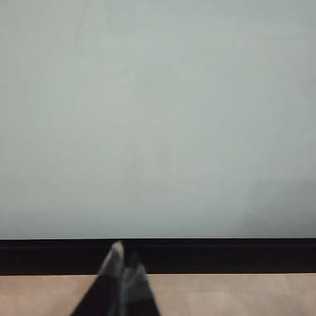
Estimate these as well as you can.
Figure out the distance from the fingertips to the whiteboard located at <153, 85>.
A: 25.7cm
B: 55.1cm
A

